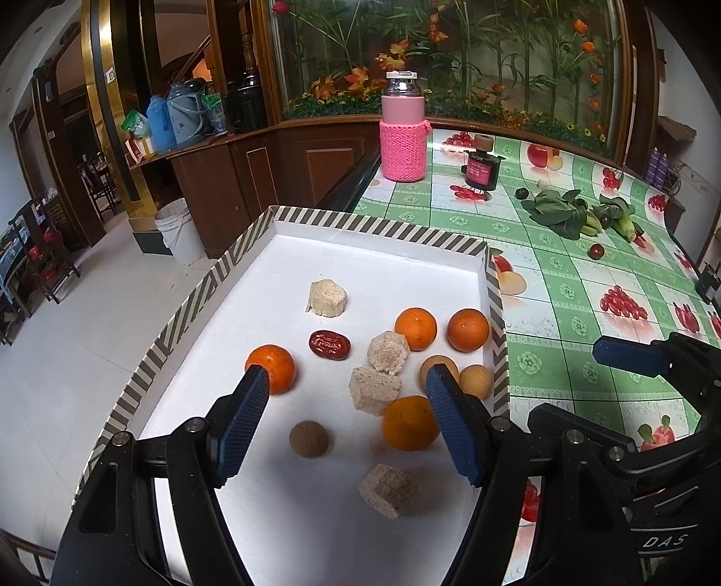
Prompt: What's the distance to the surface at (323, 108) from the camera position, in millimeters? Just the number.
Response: 1087

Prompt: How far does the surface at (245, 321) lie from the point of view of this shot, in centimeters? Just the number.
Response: 20.9

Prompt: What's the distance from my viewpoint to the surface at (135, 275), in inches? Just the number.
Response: 60.1

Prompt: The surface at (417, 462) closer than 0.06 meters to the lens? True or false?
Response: false

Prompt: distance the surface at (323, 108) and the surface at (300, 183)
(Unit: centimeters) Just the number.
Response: 41.7

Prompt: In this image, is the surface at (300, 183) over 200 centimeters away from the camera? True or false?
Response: false

